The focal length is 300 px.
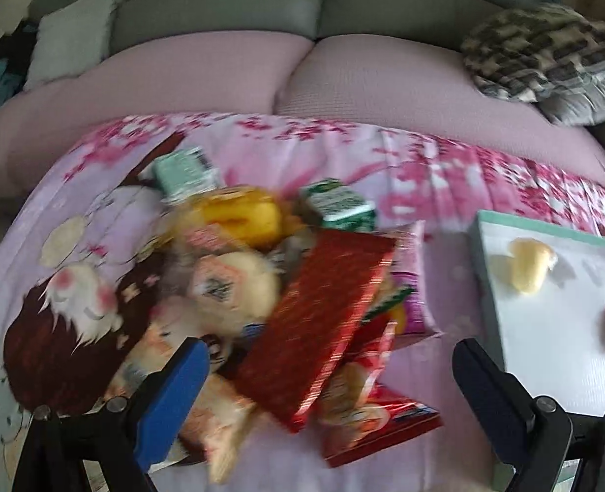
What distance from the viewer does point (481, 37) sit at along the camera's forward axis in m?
0.478

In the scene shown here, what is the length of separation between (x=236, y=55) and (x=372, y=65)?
0.305 metres

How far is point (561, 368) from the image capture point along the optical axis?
168 millimetres

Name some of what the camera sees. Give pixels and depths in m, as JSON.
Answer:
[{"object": "low table", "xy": [281, 484], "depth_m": 0.143}, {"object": "long red box", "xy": [316, 326], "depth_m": 0.158}]

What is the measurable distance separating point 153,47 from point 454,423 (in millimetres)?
1032

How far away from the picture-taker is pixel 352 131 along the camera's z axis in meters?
0.356

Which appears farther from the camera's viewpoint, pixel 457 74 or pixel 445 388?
pixel 457 74

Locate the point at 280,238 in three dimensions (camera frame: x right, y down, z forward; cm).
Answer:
(-1.6, -0.6, 22.3)

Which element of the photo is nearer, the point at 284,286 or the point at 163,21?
the point at 284,286

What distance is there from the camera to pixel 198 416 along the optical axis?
136mm

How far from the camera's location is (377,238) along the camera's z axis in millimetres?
173

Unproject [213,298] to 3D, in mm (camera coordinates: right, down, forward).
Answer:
(-54, 32, 176)

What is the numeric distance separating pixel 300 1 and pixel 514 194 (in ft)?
2.749

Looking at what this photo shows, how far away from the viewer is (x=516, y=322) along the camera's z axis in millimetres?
198

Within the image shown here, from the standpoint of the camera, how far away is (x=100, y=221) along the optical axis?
0.830ft

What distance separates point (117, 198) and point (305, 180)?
19.8cm

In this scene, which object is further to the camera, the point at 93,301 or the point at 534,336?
the point at 93,301

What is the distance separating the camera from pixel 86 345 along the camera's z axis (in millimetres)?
190
